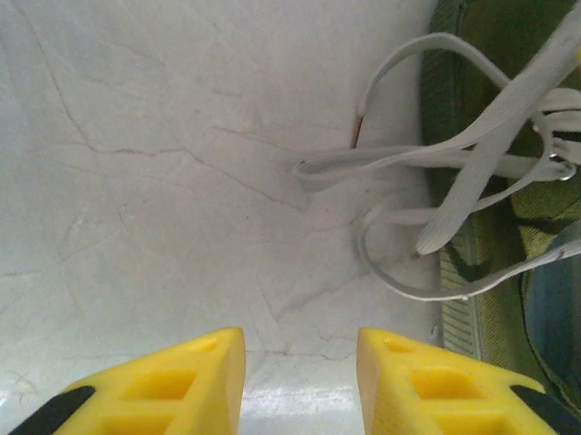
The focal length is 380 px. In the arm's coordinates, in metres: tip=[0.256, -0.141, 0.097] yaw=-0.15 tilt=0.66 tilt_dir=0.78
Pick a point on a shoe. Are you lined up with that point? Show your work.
Shoe: at (497, 21)
Going straight down, the gripper lands at: (224, 296)
Offset right in the picture ≈ 0.124 m
Offset up in the picture ≈ 0.130 m
Picture right, in the arm's axes = (cos(yaw), sin(yaw)) = (cos(-0.15), sin(-0.15)) = (0.989, -0.149)
Picture up, in the arm's axes = (-sin(yaw), cos(yaw)) = (0.149, 0.989)
Move = offset right × picture right + offset up × picture up = 0.124 × (0.989, -0.149) + 0.130 × (0.149, 0.989) = (0.142, 0.110) m
Goal = tip + move = (0.256, -0.141) + (0.142, 0.110) = (0.398, -0.031) m
Distance to move = √(0.142² + 0.110²) = 0.180 m
Lined up (within 0.02 m)? 0.180 ≥ 0.02, so no
